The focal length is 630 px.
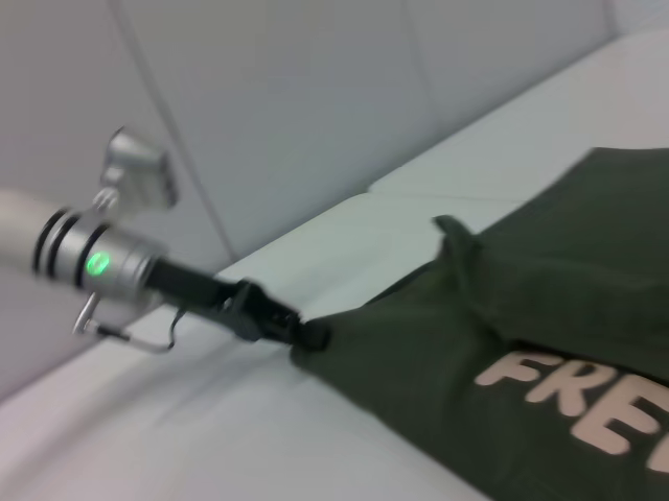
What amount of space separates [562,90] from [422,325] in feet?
2.124

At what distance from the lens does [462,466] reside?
33.6 cm

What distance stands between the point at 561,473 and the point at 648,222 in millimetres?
267

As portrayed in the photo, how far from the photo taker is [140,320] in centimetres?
81.4

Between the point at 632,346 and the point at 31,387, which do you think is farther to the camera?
the point at 31,387

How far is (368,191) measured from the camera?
964mm

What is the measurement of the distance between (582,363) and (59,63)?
65.0cm

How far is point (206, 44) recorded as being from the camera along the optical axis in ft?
2.655

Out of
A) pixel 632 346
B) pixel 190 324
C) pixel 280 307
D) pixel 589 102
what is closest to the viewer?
pixel 632 346

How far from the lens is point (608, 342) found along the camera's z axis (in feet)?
1.237

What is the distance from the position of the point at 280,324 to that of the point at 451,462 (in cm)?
21.4

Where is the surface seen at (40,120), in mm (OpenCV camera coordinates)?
(-343, -150, 730)

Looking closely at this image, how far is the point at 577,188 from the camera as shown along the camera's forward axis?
24.13 inches

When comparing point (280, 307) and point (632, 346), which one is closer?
point (632, 346)

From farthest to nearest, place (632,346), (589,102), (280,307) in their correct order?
(589,102), (280,307), (632,346)

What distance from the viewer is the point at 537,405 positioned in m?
0.352

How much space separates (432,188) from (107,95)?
1.352ft

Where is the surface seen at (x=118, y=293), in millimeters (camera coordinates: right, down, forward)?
(-172, 33, 492)

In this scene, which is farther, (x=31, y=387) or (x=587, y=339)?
(x=31, y=387)

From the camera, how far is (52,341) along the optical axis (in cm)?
77.1

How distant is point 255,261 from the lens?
2.746 feet

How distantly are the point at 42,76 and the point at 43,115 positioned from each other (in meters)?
0.043

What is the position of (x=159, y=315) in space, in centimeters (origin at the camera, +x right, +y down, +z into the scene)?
(-22.8, 8.1, 79.7)
